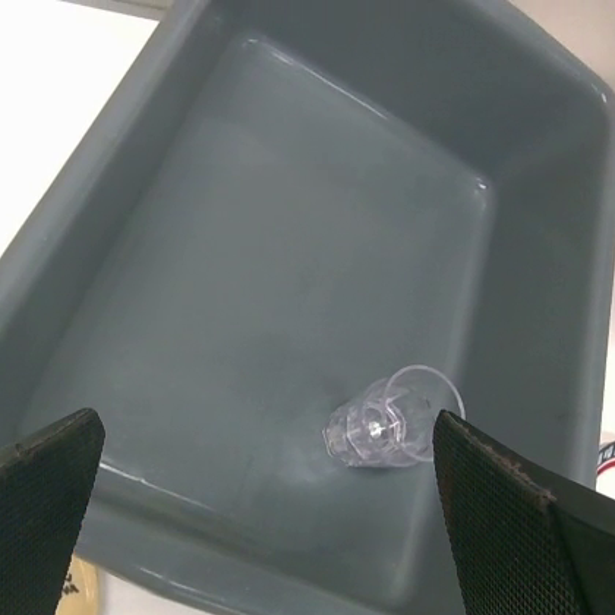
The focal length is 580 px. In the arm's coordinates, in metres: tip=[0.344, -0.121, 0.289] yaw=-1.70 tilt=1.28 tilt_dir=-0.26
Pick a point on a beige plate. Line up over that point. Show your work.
Beige plate: at (76, 614)
Spot straight below the gripper: (117, 514)
Gap right in the image ≈ -0.018 m
Gap up in the image ≈ -0.062 m
Image right, in the arm's axes = (cos(yaw), sin(yaw)) = (cos(-1.70), sin(-1.70)) = (-0.129, -0.992)
Image up, in the arm's axes = (-sin(yaw), cos(yaw)) = (0.992, -0.129)
Move = gap right × image right + gap up × image up = -0.018 × (-0.129, -0.992) + (-0.062) × (0.992, -0.129) = (-0.059, 0.026) m
New position = tip + move = (0.344, -0.121) + (-0.059, 0.026) = (0.285, -0.095) m
Length of the move = √((-0.059)² + 0.026²) = 0.064 m
Lined up already (within 0.02 m)? 0.064 ≥ 0.02, so no
